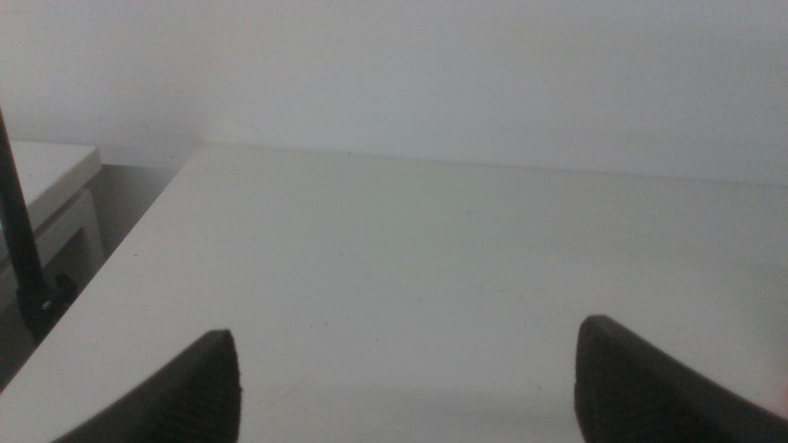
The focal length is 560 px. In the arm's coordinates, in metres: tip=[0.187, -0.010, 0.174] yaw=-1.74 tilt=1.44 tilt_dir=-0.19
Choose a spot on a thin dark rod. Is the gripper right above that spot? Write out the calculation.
Thin dark rod: pixel (22, 234)
Where the gripper would land: below the image
Gap right in the image ≈ -0.254 m
Gap up in the image ≈ 0.260 m
Image right, in the arm's axes = (cos(yaw), sin(yaw)) = (cos(-1.74), sin(-1.74)) = (-0.168, -0.986)
Image up, in the arm's axes = (-sin(yaw), cos(yaw)) = (0.986, -0.168)
Move = gap right · image right + gap up · image up = -0.254 · (-0.168, -0.986) + 0.260 · (0.986, -0.168) = (0.299, 0.207) m
Target = tip + move = (0.187, -0.010) + (0.299, 0.207) = (0.486, 0.197) m
Length of the move = √(0.299² + 0.207²) = 0.364 m
Lined up (within 0.02 m)? 0.364 ≥ 0.02, so no
